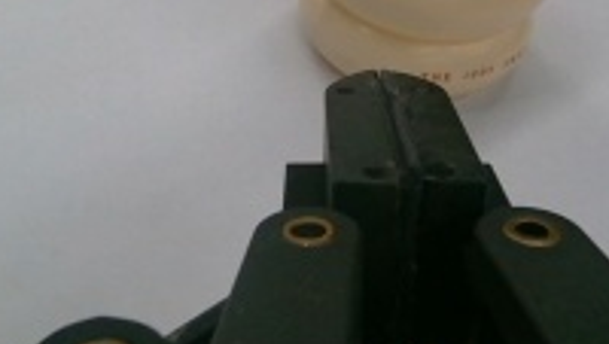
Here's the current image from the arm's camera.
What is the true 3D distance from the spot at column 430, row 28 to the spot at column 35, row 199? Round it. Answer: roughly 0.16 m
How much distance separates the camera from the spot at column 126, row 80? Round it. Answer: roughly 0.28 m
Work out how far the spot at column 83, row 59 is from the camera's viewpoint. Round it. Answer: roughly 0.28 m
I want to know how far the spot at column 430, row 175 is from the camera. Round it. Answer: roughly 0.08 m
